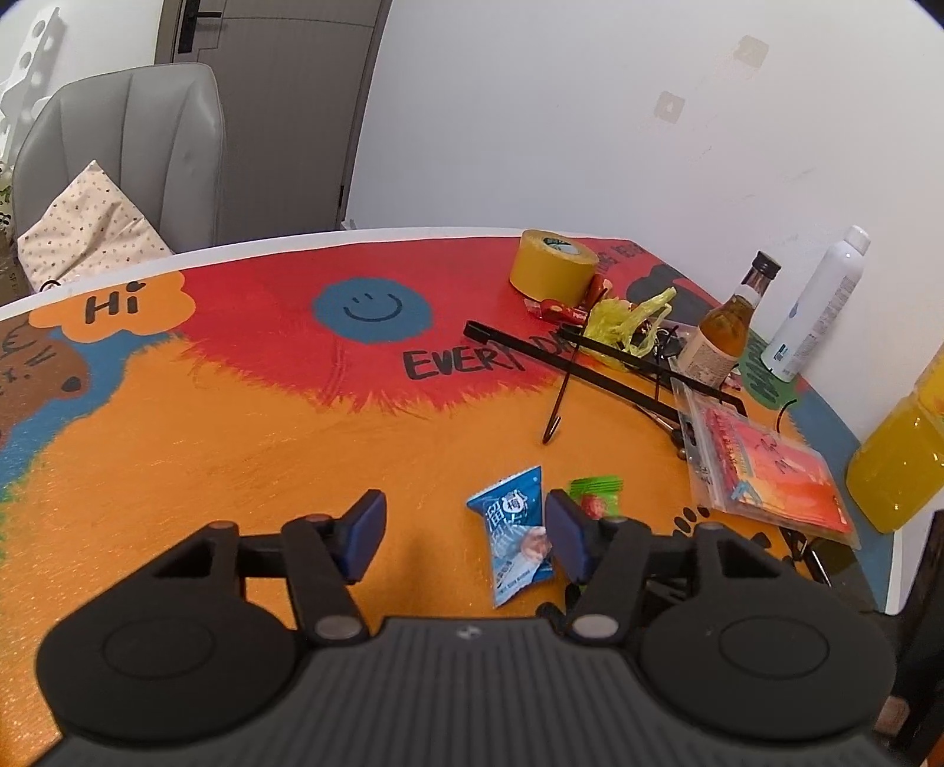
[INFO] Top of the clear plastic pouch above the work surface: 0.026 m
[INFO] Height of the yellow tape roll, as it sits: 0.052 m
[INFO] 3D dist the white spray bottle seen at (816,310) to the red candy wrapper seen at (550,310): 0.365 m
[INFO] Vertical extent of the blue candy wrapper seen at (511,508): 0.035 m
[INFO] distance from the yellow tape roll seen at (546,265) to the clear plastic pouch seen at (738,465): 0.243 m
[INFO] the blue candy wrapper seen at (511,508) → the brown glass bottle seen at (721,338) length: 0.278 m
